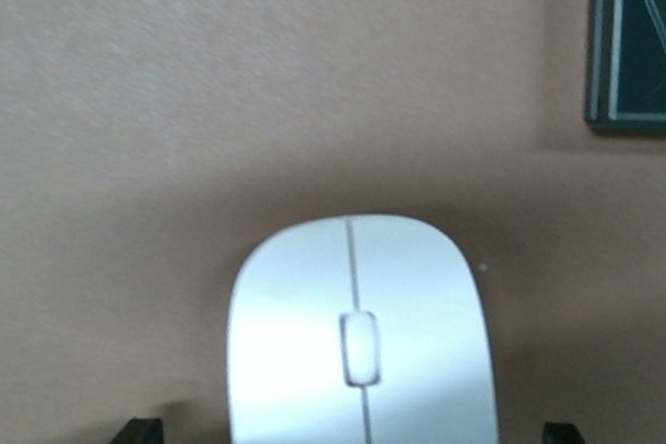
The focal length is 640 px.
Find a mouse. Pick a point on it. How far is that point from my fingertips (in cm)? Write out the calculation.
Where the fingertips would meet: at (354, 437), depth ~ 16.4 cm
Mouse: at (365, 436), depth ~ 13.2 cm
Forward = object depth - fingertip depth = 13.2 - 16.4 = -3.2 cm
Right of the fingertips ~ 0.4 cm
Down from the fingertips ~ -1.2 cm
Straight-line distance = sqrt(forward**2 + right**2 + down**2) = sqrt((-3.2)**2 + 0.4**2 + (-1.2)**2) = 3.4 cm
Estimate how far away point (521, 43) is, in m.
0.156
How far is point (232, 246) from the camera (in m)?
0.154
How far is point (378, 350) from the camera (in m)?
0.135
